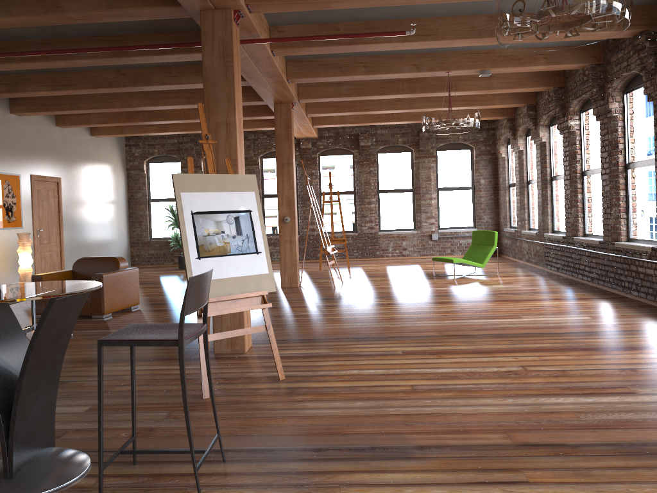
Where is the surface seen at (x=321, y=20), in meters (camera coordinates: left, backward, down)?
(0.08, -6.39, -2.24)

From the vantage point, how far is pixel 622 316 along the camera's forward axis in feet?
20.0

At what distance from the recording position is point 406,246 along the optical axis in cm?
1420

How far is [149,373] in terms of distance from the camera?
14.9 feet

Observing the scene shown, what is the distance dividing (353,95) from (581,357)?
6007 millimetres

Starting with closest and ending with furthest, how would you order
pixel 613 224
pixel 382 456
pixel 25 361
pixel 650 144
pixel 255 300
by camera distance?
1. pixel 25 361
2. pixel 382 456
3. pixel 255 300
4. pixel 650 144
5. pixel 613 224

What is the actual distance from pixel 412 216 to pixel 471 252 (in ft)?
13.1

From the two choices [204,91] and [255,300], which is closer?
[255,300]

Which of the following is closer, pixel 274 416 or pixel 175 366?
pixel 274 416

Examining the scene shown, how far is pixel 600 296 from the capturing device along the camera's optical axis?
7413 mm

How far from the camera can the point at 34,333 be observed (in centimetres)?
260

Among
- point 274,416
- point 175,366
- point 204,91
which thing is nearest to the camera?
point 274,416

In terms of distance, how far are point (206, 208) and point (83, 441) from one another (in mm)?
1745

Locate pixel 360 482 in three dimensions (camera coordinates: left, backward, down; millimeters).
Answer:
(-145, -2600, 1199)

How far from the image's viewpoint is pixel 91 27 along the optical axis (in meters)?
6.34

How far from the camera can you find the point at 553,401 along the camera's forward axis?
3.57m

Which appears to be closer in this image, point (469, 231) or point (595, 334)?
point (595, 334)

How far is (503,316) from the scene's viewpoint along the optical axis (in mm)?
6337

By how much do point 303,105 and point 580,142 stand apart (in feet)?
15.6

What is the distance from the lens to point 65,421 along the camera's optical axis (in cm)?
354

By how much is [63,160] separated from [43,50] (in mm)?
5946

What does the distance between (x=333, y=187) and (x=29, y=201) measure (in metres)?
6.97

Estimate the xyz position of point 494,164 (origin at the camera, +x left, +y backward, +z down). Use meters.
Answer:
(-4.12, -14.06, -1.37)
